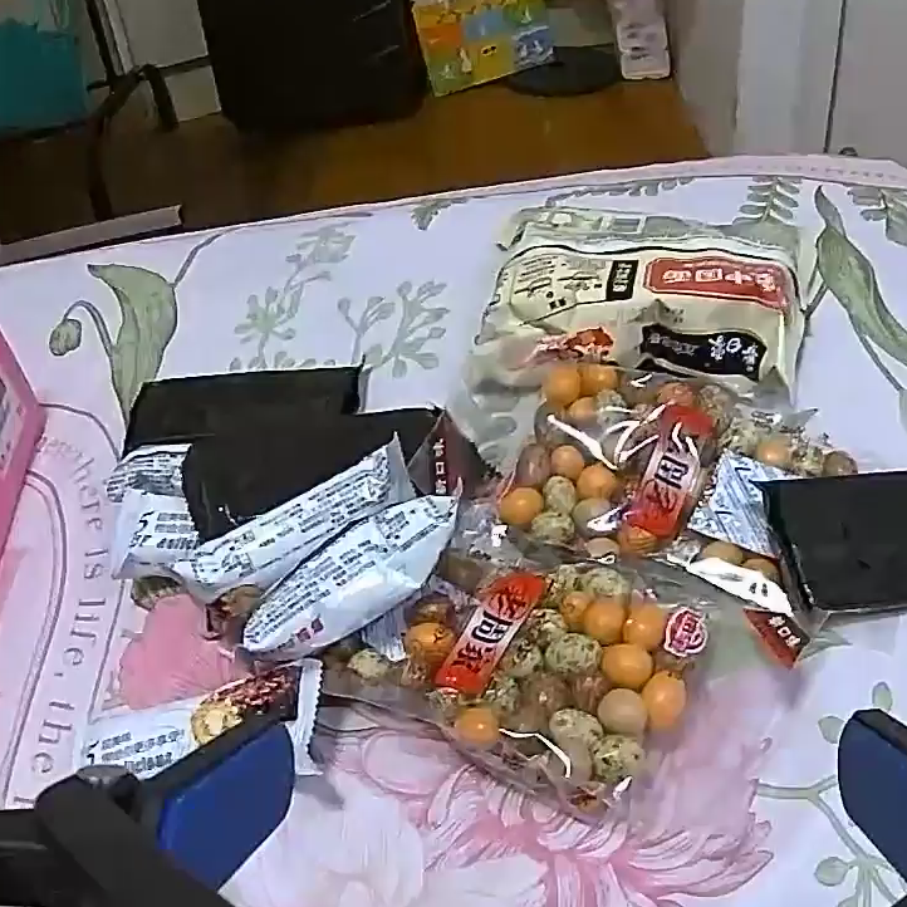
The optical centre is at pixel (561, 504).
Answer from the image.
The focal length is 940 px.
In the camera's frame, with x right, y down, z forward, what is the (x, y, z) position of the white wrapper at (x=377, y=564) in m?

(-0.065, 0.017, 0.333)

